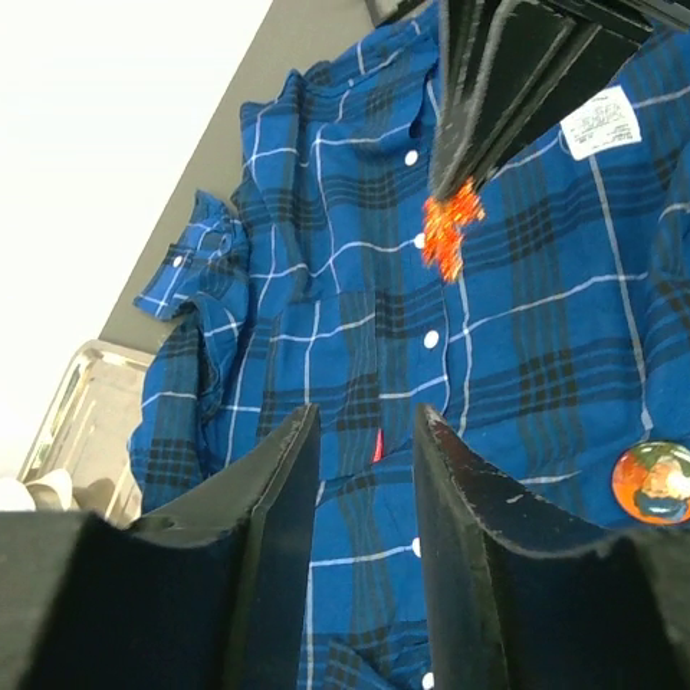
Would a leftward sideways sweep of the gripper, in the camera's view, be the direction that could clip the round orange badge? no
When the round orange badge is dragged toward the photo's centre, which side of it trails, right or left? right
A crop window starts centred on the image; to bring it closer to the shirt at pixel (618,312), should it slide left or right? right
